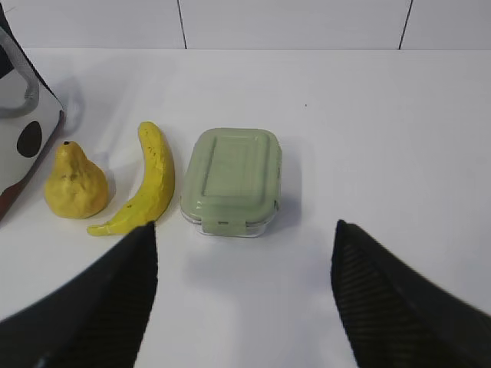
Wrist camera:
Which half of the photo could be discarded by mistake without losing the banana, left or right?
right
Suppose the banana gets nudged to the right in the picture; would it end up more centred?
yes
